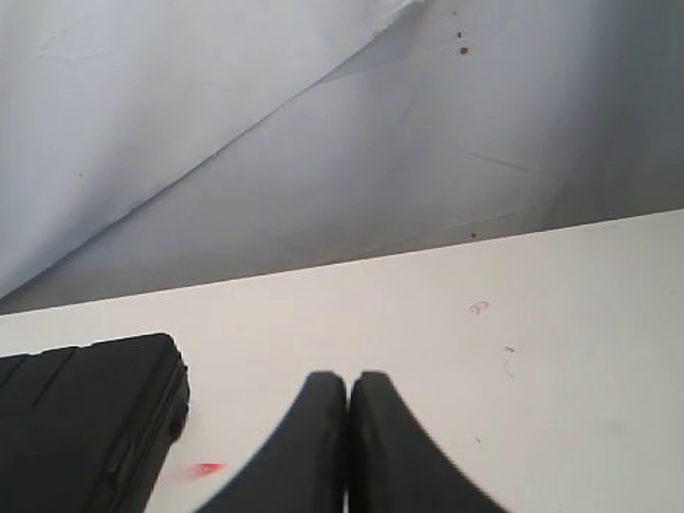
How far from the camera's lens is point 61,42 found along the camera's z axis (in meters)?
0.85

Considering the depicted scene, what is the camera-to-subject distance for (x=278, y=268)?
993 millimetres

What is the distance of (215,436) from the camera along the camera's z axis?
50.2 cm

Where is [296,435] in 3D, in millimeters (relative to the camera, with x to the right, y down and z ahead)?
(-6, 23, 93)

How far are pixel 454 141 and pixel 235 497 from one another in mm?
852

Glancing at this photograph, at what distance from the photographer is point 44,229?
38.26 inches

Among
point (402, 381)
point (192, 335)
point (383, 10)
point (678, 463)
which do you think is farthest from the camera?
point (383, 10)

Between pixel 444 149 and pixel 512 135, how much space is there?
85 millimetres

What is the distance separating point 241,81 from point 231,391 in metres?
0.45

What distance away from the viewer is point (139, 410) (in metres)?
0.45

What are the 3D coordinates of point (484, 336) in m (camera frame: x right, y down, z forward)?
(0.111, 0.063, 0.557)

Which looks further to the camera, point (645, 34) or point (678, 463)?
point (645, 34)

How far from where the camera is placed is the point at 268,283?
0.72 meters

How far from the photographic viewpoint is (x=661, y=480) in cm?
39.5

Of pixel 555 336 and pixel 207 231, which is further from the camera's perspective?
pixel 207 231

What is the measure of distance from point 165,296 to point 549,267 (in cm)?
38.1

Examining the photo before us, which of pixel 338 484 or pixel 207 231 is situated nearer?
pixel 338 484

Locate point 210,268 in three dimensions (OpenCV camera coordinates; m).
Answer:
(-0.185, 0.017, 1.004)

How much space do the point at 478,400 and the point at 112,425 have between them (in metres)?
0.24

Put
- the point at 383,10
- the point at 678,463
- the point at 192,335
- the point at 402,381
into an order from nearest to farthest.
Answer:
the point at 678,463
the point at 402,381
the point at 192,335
the point at 383,10

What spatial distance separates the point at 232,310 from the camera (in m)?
0.68

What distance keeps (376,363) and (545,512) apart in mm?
192

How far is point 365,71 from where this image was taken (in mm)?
865
